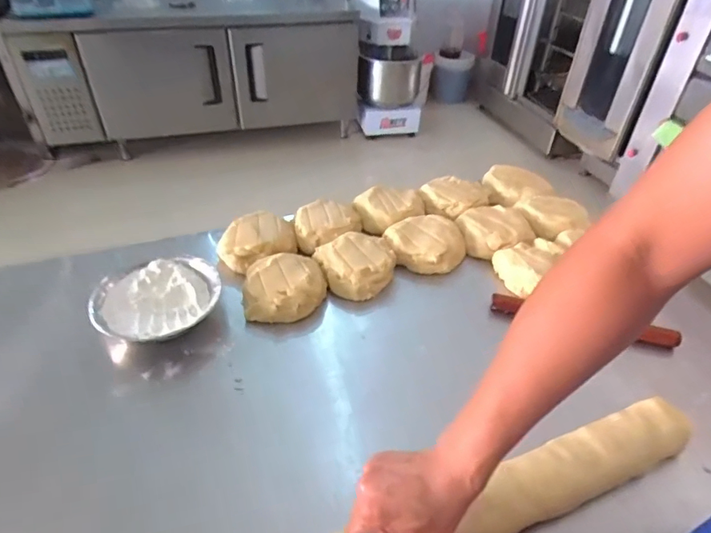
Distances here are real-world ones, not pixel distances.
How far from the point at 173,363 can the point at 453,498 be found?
0.45 m

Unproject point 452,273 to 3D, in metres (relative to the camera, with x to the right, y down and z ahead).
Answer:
(0.177, 0.012, 0.847)

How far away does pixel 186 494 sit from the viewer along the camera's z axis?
51.7 cm

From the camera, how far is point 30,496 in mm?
494

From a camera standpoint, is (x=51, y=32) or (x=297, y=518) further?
(x=51, y=32)

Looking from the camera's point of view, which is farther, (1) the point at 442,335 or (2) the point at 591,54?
(2) the point at 591,54

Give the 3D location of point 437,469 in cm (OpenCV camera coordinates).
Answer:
(7.3, 18.1, 41.6)

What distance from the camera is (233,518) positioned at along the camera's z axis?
1.655ft

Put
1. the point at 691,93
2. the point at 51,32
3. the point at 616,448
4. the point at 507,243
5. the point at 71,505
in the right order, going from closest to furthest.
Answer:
the point at 71,505, the point at 616,448, the point at 507,243, the point at 691,93, the point at 51,32

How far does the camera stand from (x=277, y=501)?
52.2 centimetres

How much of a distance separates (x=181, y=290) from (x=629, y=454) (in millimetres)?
665

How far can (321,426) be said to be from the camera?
0.60 metres

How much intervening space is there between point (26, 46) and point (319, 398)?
2409mm

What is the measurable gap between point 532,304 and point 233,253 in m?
0.57

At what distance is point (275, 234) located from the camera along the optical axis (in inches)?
34.12

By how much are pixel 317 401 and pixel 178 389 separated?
19.5cm

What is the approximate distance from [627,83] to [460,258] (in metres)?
1.90

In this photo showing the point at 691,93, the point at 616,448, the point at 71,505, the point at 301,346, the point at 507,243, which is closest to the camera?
the point at 71,505

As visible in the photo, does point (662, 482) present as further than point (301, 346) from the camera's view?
No

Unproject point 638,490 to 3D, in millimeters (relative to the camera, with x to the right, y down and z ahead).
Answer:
(337, 267, 554)

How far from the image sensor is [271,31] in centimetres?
252.6

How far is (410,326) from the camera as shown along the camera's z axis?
762 millimetres

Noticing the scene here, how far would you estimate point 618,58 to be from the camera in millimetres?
2397
